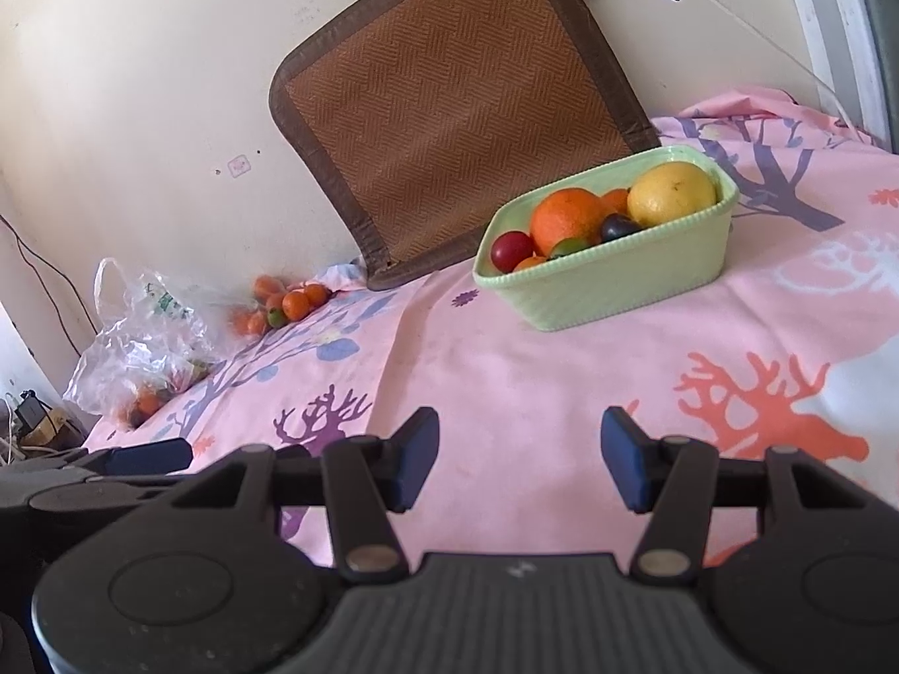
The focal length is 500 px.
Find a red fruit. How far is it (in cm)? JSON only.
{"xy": [512, 248], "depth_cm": 32.7}
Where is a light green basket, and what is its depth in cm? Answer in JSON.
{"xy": [658, 263], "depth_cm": 27.6}
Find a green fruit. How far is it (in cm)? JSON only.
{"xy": [570, 245], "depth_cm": 28.7}
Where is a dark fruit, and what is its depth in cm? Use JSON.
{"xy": [614, 227], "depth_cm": 29.0}
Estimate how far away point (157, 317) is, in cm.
56.9
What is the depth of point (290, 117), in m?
0.54
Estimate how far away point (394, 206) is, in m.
0.59
